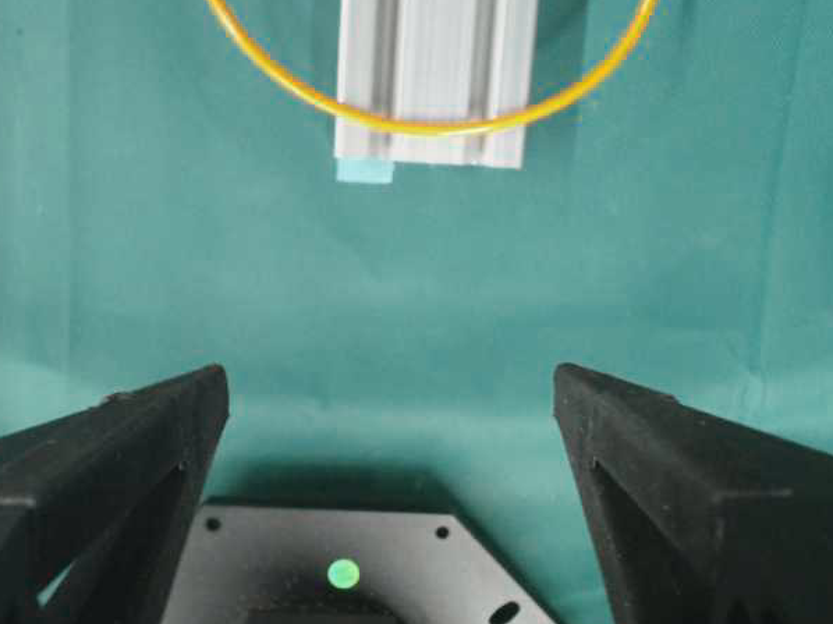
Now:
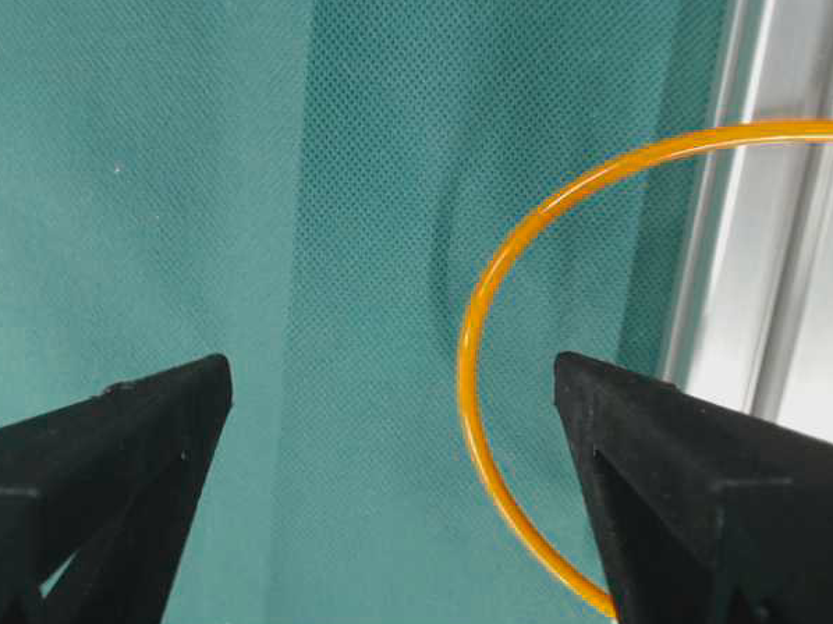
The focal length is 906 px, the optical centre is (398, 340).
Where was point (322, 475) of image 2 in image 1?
[96, 26]
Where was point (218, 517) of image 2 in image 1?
[12, 74]
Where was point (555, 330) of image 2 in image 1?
out of view
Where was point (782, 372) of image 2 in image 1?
out of view
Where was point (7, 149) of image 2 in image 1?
out of view
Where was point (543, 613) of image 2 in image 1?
[291, 138]
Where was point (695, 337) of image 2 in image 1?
out of view
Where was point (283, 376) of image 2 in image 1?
out of view
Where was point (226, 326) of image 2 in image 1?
out of view
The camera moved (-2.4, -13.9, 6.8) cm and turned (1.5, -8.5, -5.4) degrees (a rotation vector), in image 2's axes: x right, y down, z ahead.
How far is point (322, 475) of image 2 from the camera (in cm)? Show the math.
Match in image 1: (96, 26)
Lens distortion: small
Corrected for the turn = (96, 26) rotated by (-1.5, 8.5, 5.4) degrees = (269, 43)
Disparity in y = 43 - 475 = -432 px
Pixels from centre = 43 - 340 = -297 px
Depth = (focal length * move down - pixels from centre * move ahead) / disparity = (906 * (-13.9) - (-297) * 6.8) / (-432) = (-12593.4 - (-2019.6)) / (-432) = -10573.8 / (-432) = 24.5 cm
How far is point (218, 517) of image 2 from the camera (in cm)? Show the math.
Match in image 1: (12, 74)
Lens distortion: small
Corrected for the turn = (12, 74) rotated by (-1.5, 8.5, 5.4) degrees = (188, 84)
Disparity in y = 84 - 517 = -433 px
Pixels from centre = 84 - 340 = -256 px
Depth = (focal length * move down - pixels from centre * move ahead) / disparity = (906 * (-13.9) - (-256) * 6.8) / (-433) = (-12593.4 - (-1740.8)) / (-433) = -10852.6 / (-433) = 25.1 cm
